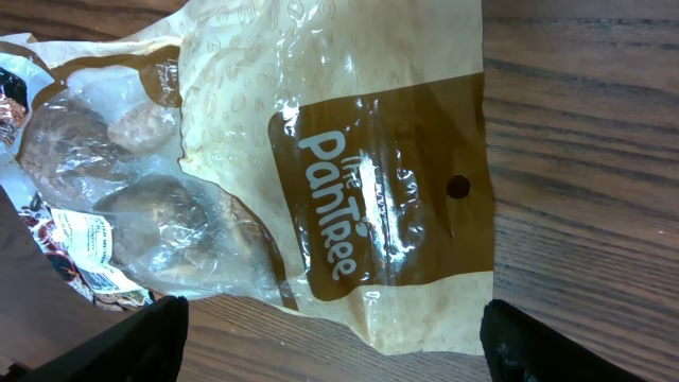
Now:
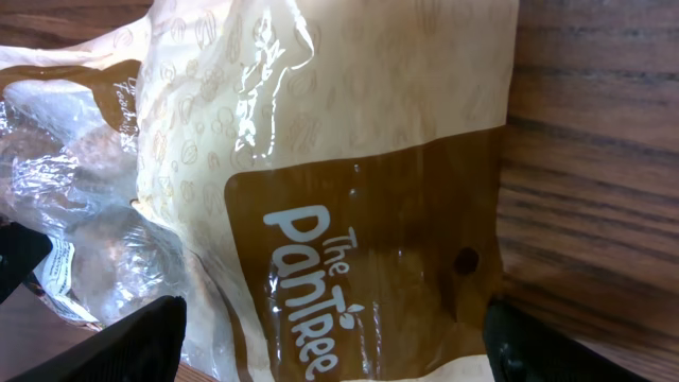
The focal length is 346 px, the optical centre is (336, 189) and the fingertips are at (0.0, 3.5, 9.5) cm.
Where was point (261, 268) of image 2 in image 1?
[298, 183]
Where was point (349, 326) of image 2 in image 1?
[363, 234]
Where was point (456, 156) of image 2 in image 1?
[443, 96]
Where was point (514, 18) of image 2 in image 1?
out of view
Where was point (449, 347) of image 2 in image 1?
[446, 260]
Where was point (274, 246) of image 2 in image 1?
[307, 164]
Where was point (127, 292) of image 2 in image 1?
[171, 246]
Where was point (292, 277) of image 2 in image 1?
[320, 189]
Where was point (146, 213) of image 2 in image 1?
[193, 165]
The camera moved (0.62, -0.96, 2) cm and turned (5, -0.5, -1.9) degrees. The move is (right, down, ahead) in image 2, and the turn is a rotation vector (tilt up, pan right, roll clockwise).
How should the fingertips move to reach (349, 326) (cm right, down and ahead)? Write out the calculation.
Same point in image 1: (363, 234)
Lens distortion: small
With the camera's turn undone = (363, 234) rotated by (-5, 0.5, 1.9) degrees = (364, 266)
Disparity in y = 266 - 326 = -60 px
Pixels from centre = 266 - 189 = 77 px
Depth = (focal length · move down - pixels from centre · move ahead) / disparity = (346 · (-0.96) - 77 · 2) / (-60) = (-332.16 - 154) / (-60) = -486.16 / (-60) = 8.1 cm
Right of the camera = (x - centre x) · depth / focal length = (349 - 336) · 8.1 / 346 = 0.3 cm
Down from the camera = (y - centre y) · depth / focal length = (326 - 189) · 8.1 / 346 = 3.2 cm
Offset = (right, down, depth) - fingertips = (0.3, 3.2, 8.1) - (0.0, 3.5, 9.5) = (0.3, -0.3, -1.4) cm
Between the fingers? yes
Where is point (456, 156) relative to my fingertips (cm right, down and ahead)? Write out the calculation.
Same point in image 1: (443, 96)
Lens distortion: small
With the camera's turn undone = (443, 96) rotated by (-5, 0.5, 1.9) degrees = (447, 131)
Disparity in y = 131 - 156 = -25 px
Pixels from centre = 131 - 189 = -58 px
Depth = (focal length · move down - pixels from centre · move ahead) / disparity = (346 · (-0.96) - (-58) · 2) / (-25) = (-332.16 - (-116)) / (-25) = -216.16 / (-25) = 8.6 cm
Right of the camera = (x - centre x) · depth / focal length = (456 - 336) · 8.6 / 346 = 3.0 cm
Down from the camera = (y - centre y) · depth / focal length = (156 - 189) · 8.6 / 346 = -0.8 cm
Offset = (right, down, depth) - fingertips = (3.0, -0.8, 8.6) - (0.0, 3.5, 9.5) = (3.0, -4.3, -0.9) cm
Between the fingers? no
